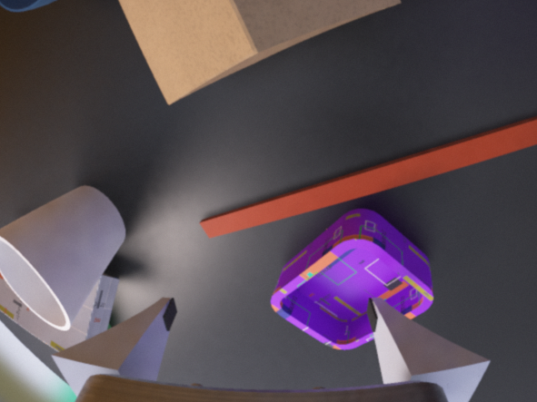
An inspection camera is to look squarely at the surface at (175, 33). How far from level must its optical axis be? Approximately 49°
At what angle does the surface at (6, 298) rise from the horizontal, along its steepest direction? Approximately 51°
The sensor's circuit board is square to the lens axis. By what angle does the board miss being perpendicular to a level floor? Approximately 54°
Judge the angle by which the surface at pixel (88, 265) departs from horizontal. Approximately 82°
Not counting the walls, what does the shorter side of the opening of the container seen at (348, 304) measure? Approximately 2 inches
